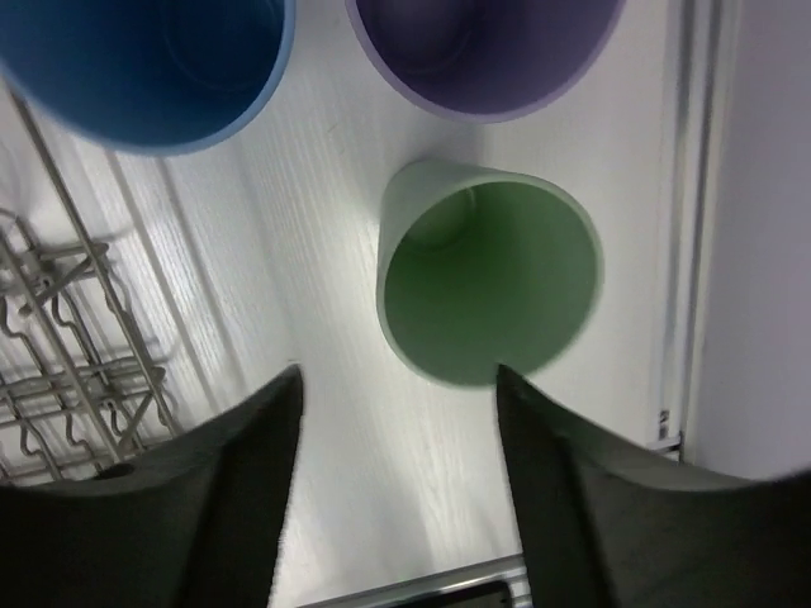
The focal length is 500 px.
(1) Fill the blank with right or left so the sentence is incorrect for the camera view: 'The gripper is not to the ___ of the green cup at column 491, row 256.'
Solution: Left
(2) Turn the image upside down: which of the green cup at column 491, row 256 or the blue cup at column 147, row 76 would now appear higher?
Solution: The green cup
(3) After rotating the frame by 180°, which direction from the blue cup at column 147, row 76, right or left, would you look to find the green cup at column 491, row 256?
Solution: Left
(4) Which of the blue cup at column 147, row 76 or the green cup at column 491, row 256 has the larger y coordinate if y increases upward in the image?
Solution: The blue cup
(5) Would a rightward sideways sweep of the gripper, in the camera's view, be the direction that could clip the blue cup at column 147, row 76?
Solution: No
